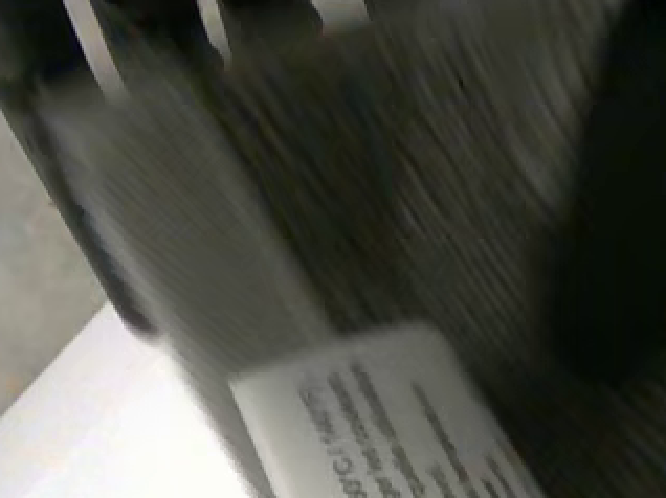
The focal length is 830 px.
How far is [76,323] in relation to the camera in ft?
1.852

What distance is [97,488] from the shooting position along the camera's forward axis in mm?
377

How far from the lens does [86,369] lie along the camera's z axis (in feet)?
1.650

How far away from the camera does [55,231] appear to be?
0.547 meters

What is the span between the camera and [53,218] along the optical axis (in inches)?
21.44

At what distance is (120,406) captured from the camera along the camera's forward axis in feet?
1.393
